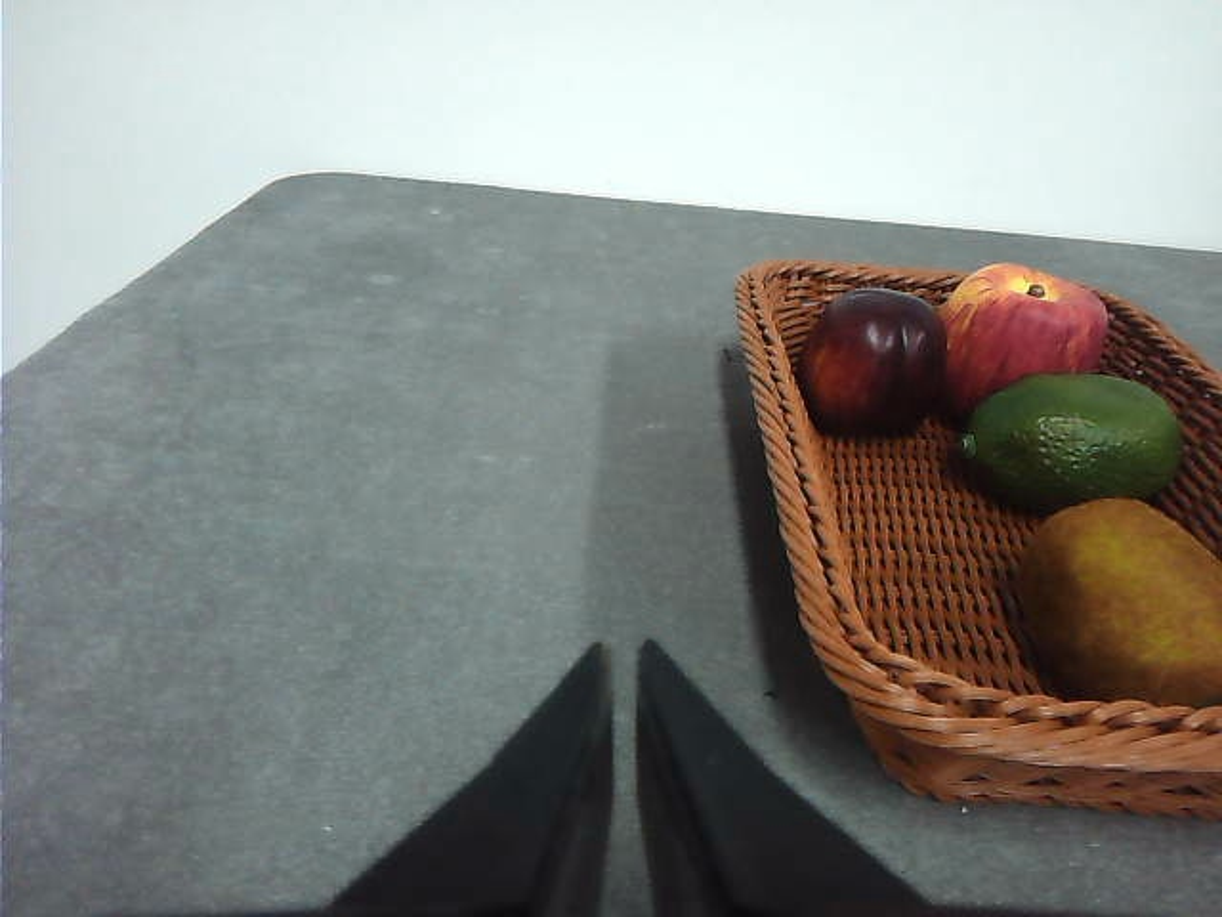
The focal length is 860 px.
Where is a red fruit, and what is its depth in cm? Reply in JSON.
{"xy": [871, 363], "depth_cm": 36.3}
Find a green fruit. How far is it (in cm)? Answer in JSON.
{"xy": [1054, 440], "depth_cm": 32.6}
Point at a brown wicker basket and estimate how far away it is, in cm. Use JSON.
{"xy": [902, 553], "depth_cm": 32.4}
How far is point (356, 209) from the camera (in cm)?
63.8
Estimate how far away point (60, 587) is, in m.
0.287
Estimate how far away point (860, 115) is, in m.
0.672
